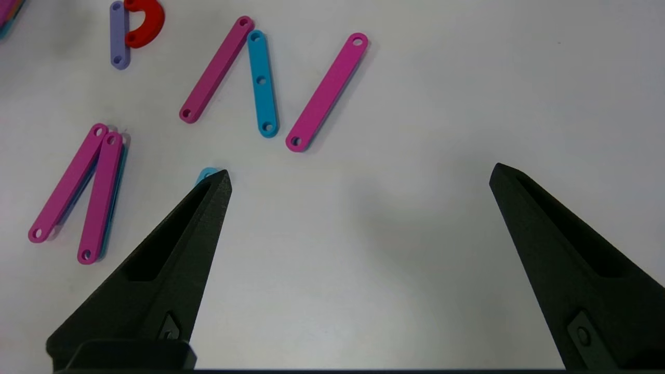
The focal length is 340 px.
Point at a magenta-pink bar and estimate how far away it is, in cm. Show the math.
Pixel: (111, 143)
Endpoints: (86, 264), (115, 132)
Size in pixels = sqrt((115 - 86)**2 + (264 - 132)**2) = 135 px
Real size ~ 12.9 cm
Distance from the camera = focal length * real size / size in pixels = 340 * 12.9 / 135 = 32.5 cm
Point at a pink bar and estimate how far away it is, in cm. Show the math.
Pixel: (75, 174)
Endpoints: (33, 242), (105, 125)
Size in pixels = sqrt((105 - 33)**2 + (242 - 125)**2) = 137 px
Real size ~ 13.0 cm
Distance from the camera = focal length * real size / size in pixels = 340 * 13.0 / 137 = 32.3 cm
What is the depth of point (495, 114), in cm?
29.4
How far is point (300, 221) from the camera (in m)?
0.297
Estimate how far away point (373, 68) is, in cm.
32.2
